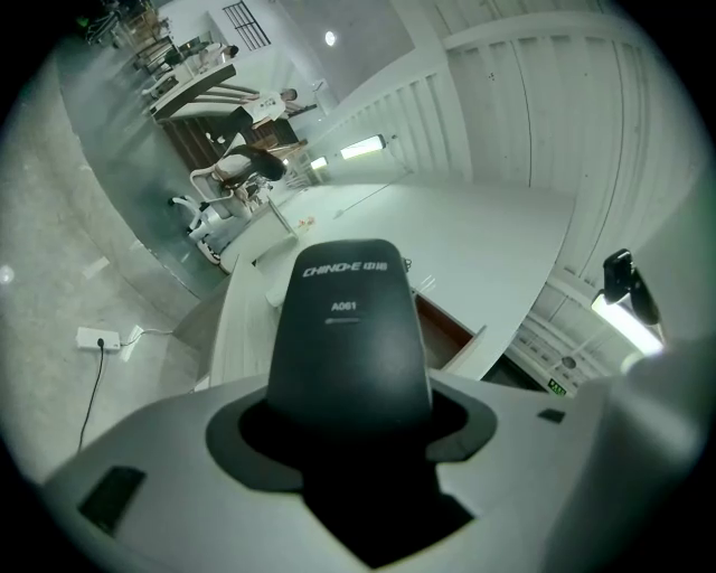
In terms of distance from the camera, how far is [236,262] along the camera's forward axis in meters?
0.73

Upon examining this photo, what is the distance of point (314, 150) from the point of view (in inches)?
139.30

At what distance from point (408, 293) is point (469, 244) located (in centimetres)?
98.0

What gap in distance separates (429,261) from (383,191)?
149.6cm

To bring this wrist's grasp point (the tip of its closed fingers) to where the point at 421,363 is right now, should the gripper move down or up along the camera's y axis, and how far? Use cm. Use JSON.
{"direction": "up", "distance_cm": 1.7}

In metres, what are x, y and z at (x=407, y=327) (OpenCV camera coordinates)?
(0.025, 0.021, 0.081)

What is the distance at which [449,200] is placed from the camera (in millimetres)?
1231

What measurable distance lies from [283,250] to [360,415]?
1985 mm

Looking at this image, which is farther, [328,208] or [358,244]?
[328,208]

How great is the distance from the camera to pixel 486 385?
2.66 inches

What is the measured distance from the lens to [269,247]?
147.4 centimetres

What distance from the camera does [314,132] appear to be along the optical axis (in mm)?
2920

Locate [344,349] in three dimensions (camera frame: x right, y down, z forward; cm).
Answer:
(-0.6, 2.9, 7.5)

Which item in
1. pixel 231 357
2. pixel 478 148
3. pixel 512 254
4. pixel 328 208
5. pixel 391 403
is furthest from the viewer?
pixel 328 208

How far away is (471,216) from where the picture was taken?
3.229 ft

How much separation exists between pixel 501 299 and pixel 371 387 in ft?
2.53

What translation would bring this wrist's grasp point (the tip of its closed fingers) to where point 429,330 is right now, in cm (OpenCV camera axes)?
(26.9, 11.8, 50.3)

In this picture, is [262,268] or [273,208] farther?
[262,268]

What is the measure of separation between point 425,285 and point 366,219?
1011 mm

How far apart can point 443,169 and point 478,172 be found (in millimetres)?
547

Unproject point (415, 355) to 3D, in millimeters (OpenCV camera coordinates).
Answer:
(27, 33, 74)

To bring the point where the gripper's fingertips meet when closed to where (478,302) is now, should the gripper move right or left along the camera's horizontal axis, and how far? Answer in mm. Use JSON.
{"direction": "right", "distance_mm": 489}

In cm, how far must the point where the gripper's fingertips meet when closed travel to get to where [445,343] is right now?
56.4

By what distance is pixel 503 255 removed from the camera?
68.8cm

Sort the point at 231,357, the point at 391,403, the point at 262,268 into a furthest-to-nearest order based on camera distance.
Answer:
1. the point at 262,268
2. the point at 231,357
3. the point at 391,403

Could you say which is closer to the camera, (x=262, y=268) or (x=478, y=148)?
(x=478, y=148)

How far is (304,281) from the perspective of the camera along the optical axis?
0.316 ft
